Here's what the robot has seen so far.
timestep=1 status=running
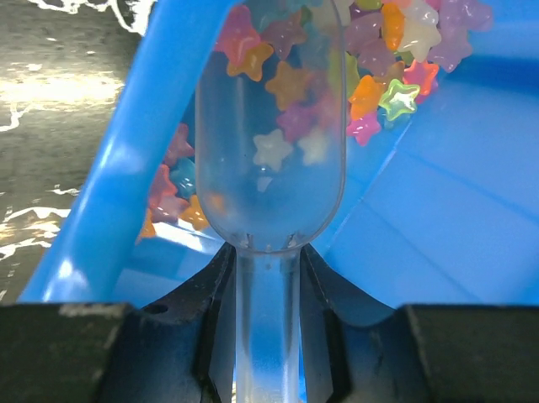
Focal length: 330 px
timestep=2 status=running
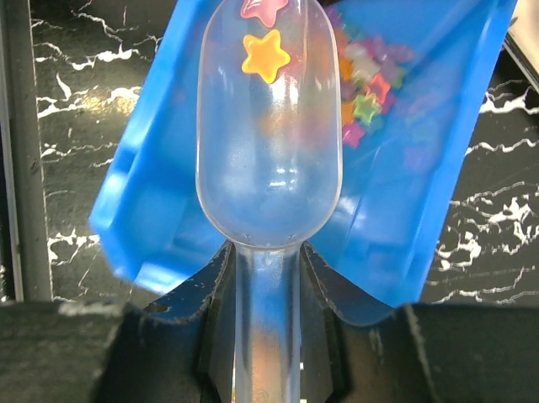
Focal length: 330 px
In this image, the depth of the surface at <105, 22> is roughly 28.3 cm.
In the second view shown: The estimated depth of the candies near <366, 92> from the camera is 25.3 cm.
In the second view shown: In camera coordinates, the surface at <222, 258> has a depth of 11.8 cm.
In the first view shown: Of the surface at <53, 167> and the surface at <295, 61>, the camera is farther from the surface at <53, 167>.
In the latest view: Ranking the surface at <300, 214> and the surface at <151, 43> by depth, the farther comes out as the surface at <151, 43>.
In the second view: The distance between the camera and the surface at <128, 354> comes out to 4.0 cm.
